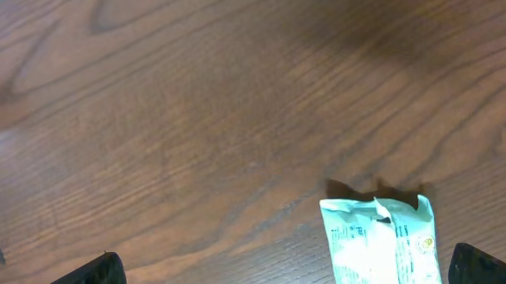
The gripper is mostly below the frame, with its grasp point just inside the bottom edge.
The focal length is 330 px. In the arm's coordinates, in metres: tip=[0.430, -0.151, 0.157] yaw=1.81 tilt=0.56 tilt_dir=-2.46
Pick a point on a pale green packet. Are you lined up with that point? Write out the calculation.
Pale green packet: at (380, 233)
Going straight down, the gripper lands at: (331, 220)
Gap right in the picture ≈ 0.034 m
Gap up in the picture ≈ -0.006 m
Picture right, in the arm's axes = (cos(yaw), sin(yaw)) = (cos(1.81), sin(1.81)) = (-0.237, 0.972)
Picture up, in the arm's axes = (-sin(yaw), cos(yaw)) = (-0.972, -0.237)
Move = gap right · picture right + gap up · picture up = 0.034 · (-0.237, 0.972) + (-0.006) · (-0.972, -0.237) = (-0.002, 0.034) m
New position = tip + move = (0.430, -0.151) + (-0.002, 0.034) = (0.428, -0.117) m
Distance to move = √((-0.002)² + 0.034²) = 0.034 m
Lined up (within 0.02 m)? 0.034 ≥ 0.02, so no
